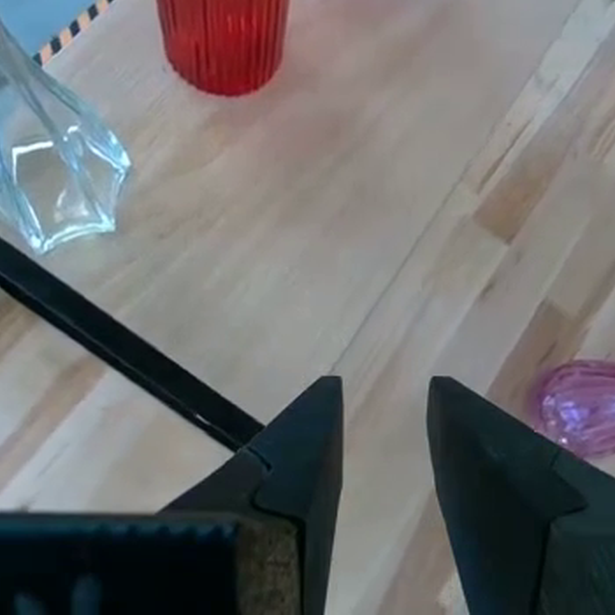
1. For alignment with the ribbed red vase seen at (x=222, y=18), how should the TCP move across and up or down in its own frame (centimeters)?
left by 6.1, up by 8.7
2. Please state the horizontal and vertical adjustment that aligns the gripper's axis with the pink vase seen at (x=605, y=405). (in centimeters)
right by 15.5, down by 12.6
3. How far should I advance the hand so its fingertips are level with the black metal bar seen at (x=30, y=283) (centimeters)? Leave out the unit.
10.8
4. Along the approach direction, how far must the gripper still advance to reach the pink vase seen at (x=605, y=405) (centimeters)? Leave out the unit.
21.7
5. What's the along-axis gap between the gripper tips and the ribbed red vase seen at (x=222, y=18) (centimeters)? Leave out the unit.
17.0
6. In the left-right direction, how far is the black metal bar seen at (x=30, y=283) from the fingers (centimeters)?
left by 12.8
